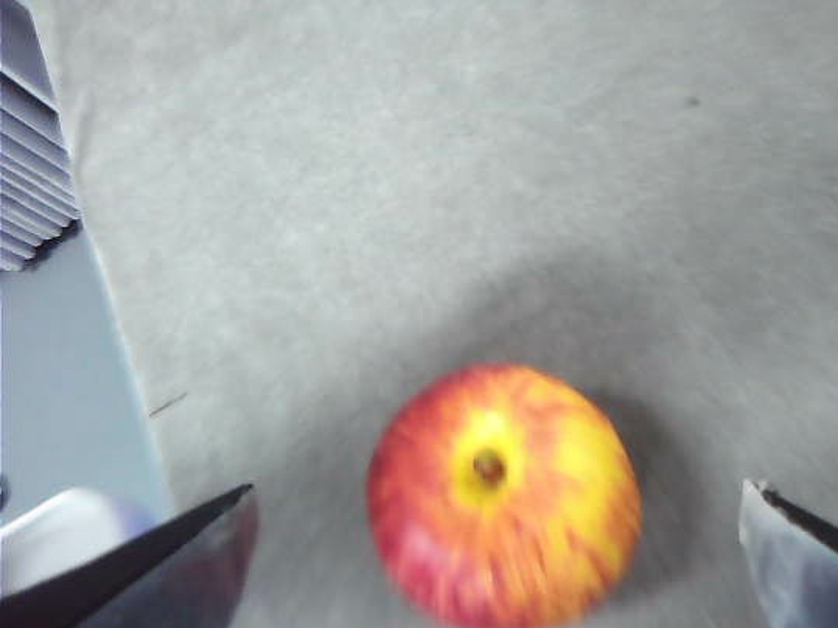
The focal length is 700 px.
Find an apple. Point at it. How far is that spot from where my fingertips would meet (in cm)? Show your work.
Where the fingertips would meet: pixel (509, 502), depth ≈ 13.4 cm
Apple: pixel (504, 498), depth ≈ 17.4 cm
Forward = object depth − fingertip depth = 17.4 − 13.4 = 4.0 cm
Right of the fingertips ≈ -0.1 cm
Down from the fingertips ≈ 0.7 cm
Total distance = √(forward² + right² + down²) = √(4.0² + (-0.1)² + 0.7²) = 4.1 cm
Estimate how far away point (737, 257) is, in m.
0.240
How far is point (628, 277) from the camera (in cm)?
24.9
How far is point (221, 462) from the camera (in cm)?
27.3
